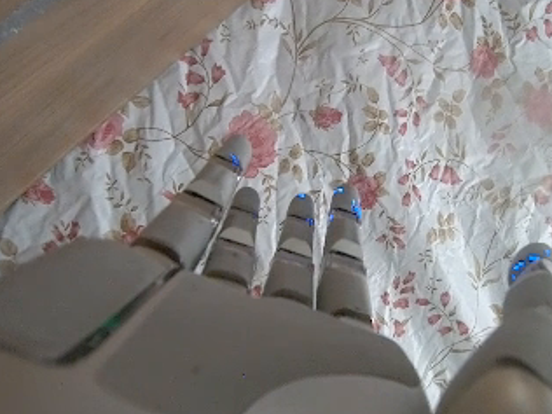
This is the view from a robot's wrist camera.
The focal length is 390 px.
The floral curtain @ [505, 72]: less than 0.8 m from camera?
yep
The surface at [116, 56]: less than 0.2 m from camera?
nope
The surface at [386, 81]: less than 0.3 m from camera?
nope
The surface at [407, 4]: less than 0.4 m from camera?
nope
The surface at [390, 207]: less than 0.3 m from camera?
nope
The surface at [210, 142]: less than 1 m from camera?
yep
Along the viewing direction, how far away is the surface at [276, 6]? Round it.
0.57 m
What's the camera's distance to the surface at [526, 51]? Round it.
0.56 m
